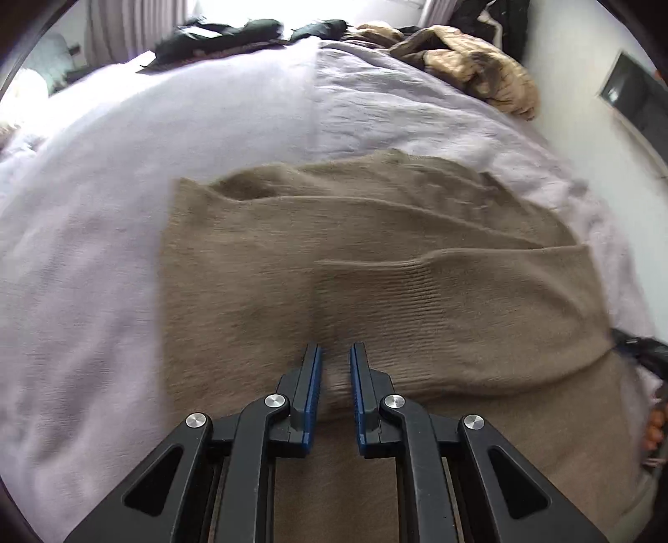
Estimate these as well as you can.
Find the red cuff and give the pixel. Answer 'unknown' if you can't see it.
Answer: unknown
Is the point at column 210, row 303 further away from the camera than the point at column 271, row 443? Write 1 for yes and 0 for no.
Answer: 1
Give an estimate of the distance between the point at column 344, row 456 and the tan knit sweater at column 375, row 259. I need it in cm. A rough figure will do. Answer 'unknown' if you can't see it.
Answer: 11 cm
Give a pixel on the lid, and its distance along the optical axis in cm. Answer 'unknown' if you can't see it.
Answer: unknown
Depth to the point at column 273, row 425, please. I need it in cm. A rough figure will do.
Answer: 7 cm
